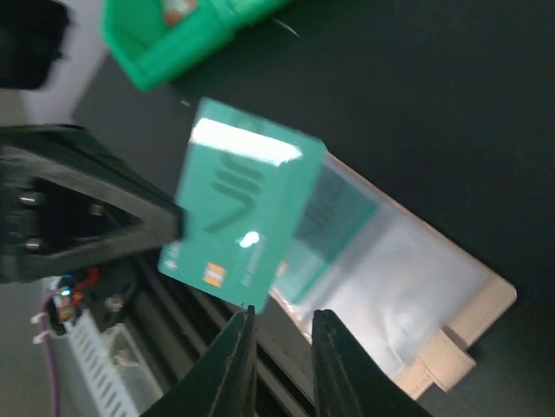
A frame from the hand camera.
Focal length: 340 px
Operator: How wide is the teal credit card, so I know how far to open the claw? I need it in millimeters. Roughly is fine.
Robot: 55
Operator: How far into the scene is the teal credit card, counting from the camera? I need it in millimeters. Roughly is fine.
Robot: 147
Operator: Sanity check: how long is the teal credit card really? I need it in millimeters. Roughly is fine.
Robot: 84
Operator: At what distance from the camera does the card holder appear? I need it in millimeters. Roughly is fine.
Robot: 190
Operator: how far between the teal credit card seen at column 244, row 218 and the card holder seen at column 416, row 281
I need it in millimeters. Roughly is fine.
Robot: 109
